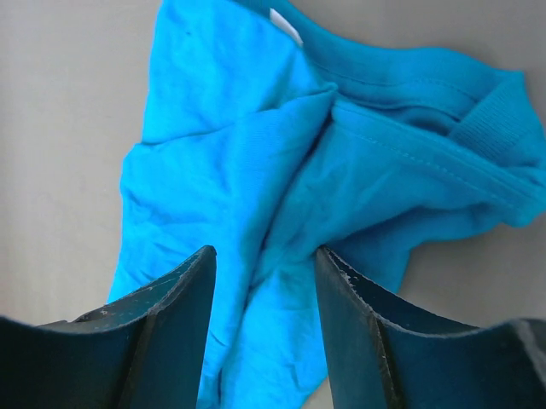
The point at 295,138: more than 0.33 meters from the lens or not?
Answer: No
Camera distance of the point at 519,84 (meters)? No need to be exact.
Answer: 0.11 meters
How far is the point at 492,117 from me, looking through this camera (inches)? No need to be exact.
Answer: 4 inches
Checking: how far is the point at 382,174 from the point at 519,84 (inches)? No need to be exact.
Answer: 2 inches
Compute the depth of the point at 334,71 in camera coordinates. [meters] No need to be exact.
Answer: 0.14 meters
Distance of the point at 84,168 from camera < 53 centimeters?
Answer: Yes
